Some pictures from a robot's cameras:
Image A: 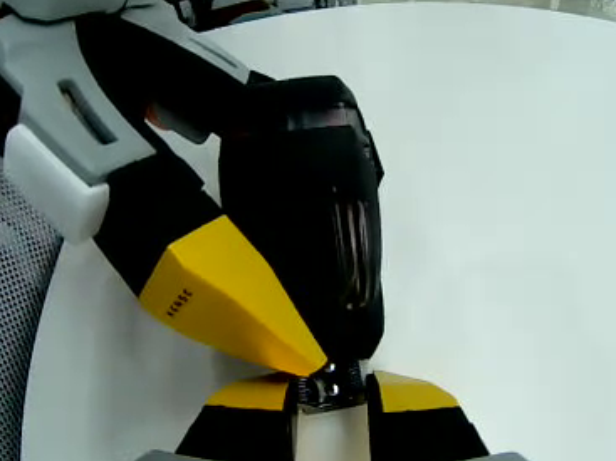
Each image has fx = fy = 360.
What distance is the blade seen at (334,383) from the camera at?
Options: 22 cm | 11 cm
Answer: 11 cm
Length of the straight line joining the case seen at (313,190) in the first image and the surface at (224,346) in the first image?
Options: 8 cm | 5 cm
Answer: 5 cm
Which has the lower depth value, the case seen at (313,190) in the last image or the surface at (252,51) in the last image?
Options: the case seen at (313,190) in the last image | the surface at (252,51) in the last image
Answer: the case seen at (313,190) in the last image
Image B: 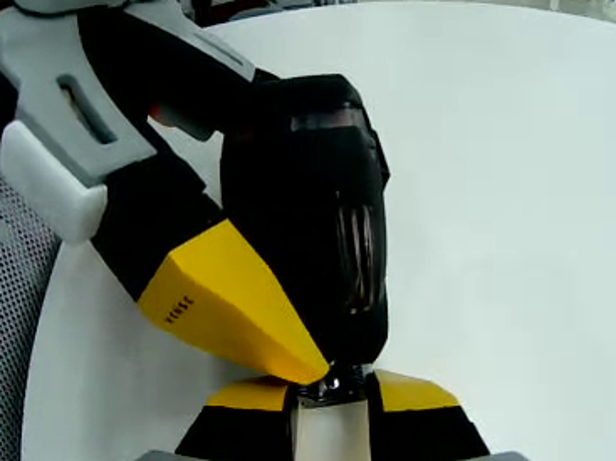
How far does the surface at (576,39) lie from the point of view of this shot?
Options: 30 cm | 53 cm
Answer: 30 cm
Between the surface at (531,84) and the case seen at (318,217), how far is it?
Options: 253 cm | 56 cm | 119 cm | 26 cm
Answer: 26 cm
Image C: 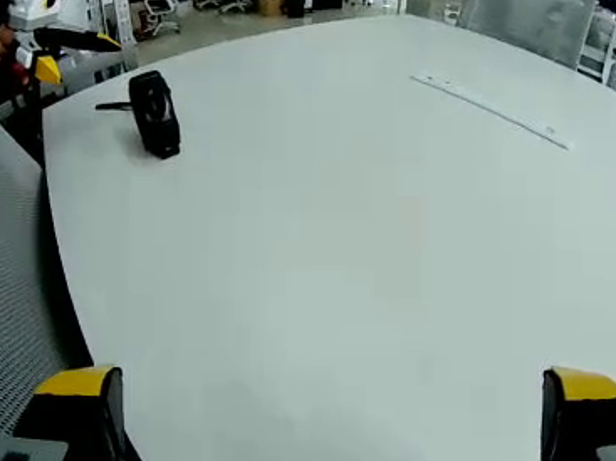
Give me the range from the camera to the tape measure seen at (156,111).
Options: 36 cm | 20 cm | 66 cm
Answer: 36 cm
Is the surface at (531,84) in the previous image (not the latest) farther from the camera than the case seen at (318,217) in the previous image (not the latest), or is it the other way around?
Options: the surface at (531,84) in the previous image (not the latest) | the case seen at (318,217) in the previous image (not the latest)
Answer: the surface at (531,84) in the previous image (not the latest)
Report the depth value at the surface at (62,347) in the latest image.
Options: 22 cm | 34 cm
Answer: 22 cm
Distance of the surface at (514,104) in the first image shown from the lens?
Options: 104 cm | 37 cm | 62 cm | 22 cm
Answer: 22 cm
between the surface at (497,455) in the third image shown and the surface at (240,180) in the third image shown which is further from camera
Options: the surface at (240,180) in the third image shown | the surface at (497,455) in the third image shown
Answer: the surface at (240,180) in the third image shown
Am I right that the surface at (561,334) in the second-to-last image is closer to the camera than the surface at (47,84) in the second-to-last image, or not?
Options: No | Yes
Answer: No
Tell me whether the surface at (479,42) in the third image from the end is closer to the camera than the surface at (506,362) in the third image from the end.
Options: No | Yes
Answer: No
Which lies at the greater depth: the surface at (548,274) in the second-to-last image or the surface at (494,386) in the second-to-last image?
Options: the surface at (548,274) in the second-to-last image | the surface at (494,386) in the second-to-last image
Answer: the surface at (548,274) in the second-to-last image
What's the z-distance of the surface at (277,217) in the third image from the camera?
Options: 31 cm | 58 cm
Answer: 31 cm
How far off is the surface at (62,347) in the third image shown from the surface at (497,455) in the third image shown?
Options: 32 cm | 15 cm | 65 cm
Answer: 32 cm
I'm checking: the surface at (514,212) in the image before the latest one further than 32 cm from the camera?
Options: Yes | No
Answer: No
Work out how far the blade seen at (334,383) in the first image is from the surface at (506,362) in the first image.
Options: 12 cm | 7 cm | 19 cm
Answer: 7 cm
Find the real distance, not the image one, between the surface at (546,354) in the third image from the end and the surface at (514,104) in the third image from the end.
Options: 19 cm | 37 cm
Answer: 19 cm
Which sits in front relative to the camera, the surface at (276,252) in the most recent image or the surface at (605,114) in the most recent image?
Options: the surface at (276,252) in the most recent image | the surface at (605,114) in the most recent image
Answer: the surface at (276,252) in the most recent image
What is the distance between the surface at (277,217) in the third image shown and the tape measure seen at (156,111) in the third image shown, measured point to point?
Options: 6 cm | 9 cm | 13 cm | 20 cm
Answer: 20 cm
